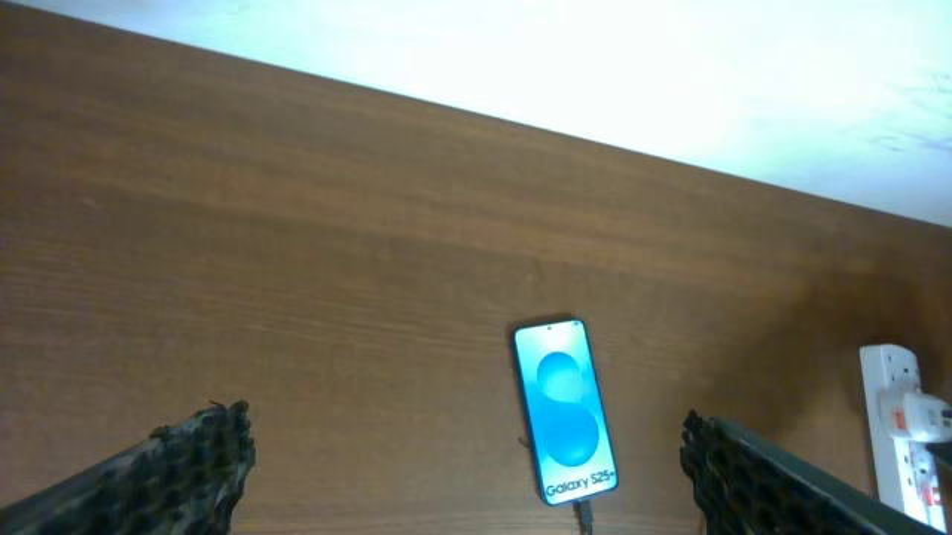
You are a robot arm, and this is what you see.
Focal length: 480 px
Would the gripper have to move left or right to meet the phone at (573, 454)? Right, that's it.
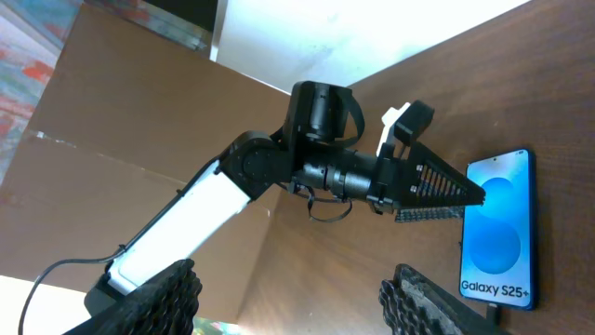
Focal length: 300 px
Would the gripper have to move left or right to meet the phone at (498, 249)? Right, that's it.
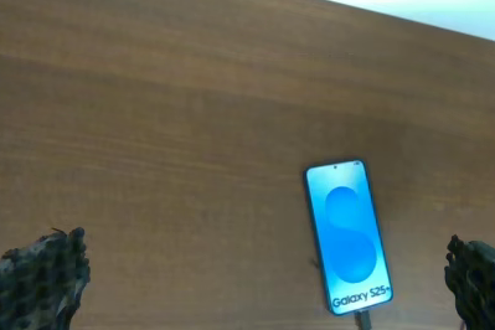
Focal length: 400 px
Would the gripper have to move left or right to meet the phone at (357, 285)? Right, that's it.
